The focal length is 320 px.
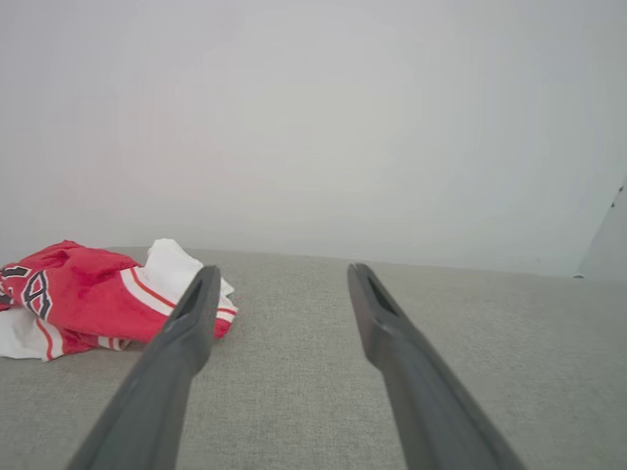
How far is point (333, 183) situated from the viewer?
0.593 m

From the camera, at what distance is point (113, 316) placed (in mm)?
256

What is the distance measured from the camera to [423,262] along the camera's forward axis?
0.690 m

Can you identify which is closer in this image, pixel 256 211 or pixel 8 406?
pixel 8 406

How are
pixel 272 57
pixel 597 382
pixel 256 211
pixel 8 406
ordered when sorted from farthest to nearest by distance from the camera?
pixel 256 211, pixel 272 57, pixel 597 382, pixel 8 406

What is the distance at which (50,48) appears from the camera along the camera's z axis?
1.442 feet

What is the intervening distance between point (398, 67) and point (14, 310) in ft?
1.966

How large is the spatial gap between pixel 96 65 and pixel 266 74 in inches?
10.58

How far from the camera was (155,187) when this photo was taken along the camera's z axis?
0.555m

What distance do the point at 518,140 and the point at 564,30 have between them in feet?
0.601

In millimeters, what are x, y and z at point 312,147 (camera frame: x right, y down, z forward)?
(-3, -154, 560)

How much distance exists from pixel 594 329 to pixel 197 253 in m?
0.484

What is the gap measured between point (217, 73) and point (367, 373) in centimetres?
47.3

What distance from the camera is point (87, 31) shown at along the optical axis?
438 millimetres

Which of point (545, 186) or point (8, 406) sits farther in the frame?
point (545, 186)

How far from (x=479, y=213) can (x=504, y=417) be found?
0.476m

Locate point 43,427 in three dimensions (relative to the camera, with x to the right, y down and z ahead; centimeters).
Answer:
(-19.4, 14.0, 21.0)

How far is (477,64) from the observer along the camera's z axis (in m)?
0.534

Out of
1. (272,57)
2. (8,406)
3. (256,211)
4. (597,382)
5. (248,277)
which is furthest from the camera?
(256,211)

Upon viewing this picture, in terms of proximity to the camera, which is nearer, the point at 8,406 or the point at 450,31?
the point at 8,406

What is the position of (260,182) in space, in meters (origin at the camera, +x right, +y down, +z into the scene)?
(-0.098, -0.096, 0.576)

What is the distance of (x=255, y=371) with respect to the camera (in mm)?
268

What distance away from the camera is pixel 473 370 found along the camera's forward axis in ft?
0.955
